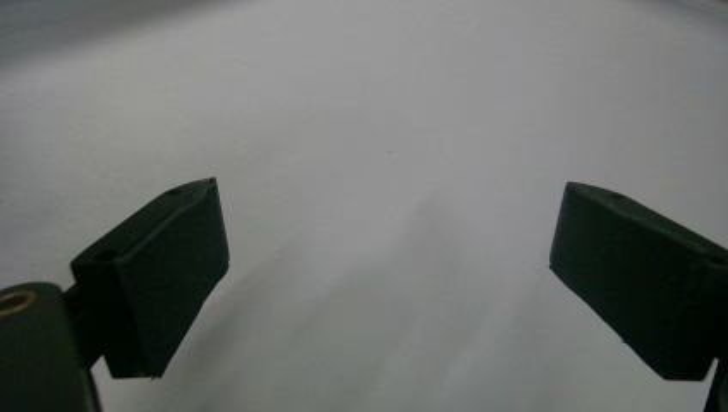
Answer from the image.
The surface at <79, 72> is how far from the camera (centimetres)? No need to be exact. Leave out the unit.
15
From where this photo was taken, how far away is the surface at <110, 198> (centimetres)? No need to be exact. Leave out the unit.
12
quick check: the surface at <191, 33> or the surface at <90, 248> closer to cam?
surface at <90, 248>
how far is it the surface at <110, 198> to the surface at <498, 208>
I need it in centimetres. No need to be exact. Leave out the unit.
14
Which is farther out, the surface at <14, 138> or the surface at <617, 177>?
surface at <617, 177>
Find the distance between the surface at <498, 208> and the camera. I need it in centimetres. No need to be exact. Leave out the unit.
16
